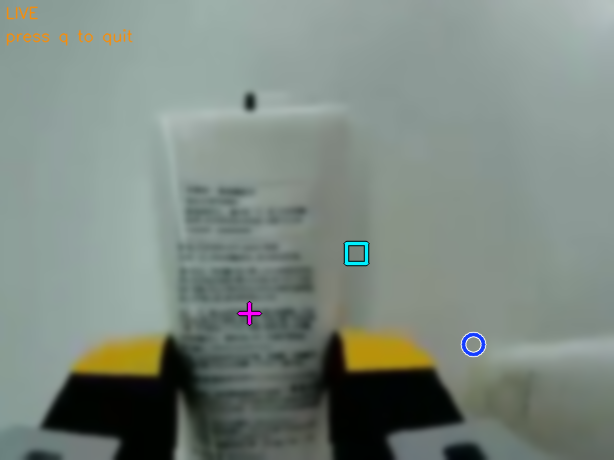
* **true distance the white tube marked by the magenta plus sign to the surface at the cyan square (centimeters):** 8.4
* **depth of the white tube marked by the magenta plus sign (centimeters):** 10.2
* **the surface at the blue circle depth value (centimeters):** 17.4
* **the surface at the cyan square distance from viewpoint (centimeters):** 17.8
